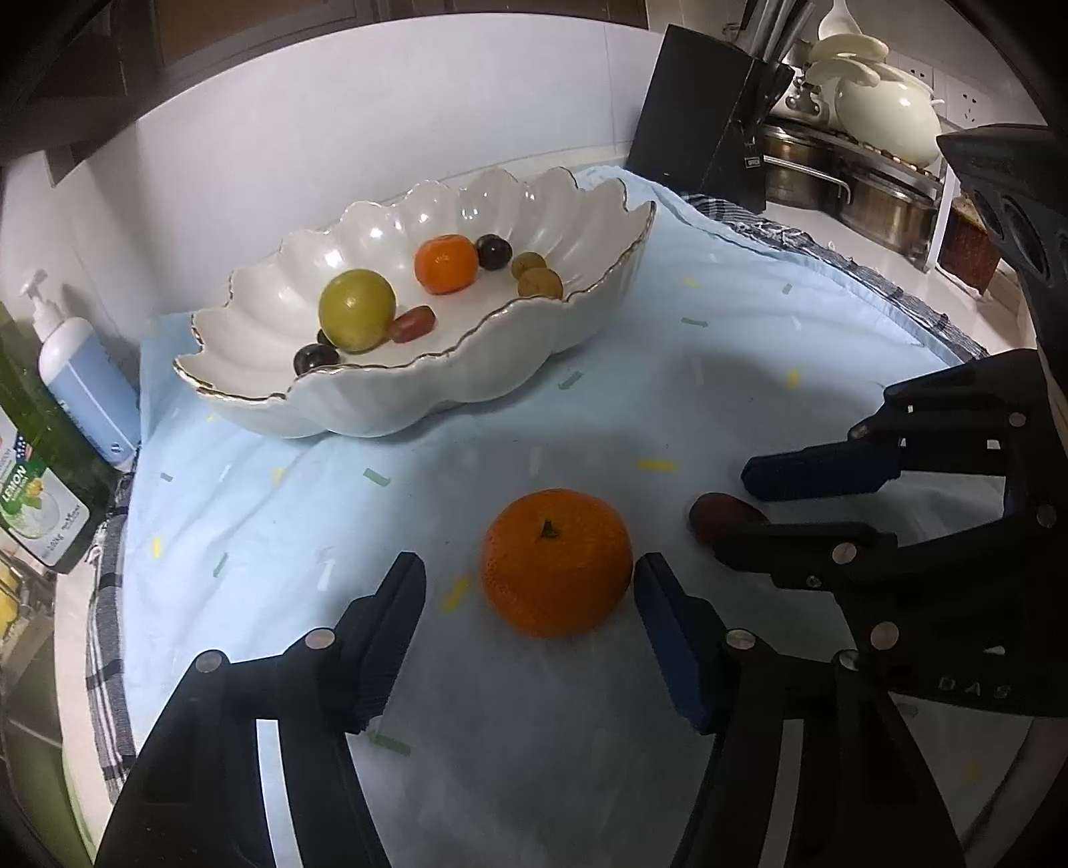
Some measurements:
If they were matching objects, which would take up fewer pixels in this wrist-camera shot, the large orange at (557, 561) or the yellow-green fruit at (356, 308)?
the yellow-green fruit
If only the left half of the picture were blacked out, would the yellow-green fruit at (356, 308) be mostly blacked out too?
yes
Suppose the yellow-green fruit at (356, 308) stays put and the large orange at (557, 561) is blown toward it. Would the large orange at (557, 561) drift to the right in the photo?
no
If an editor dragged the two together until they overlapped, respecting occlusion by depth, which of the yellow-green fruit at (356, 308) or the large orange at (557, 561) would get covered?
the yellow-green fruit
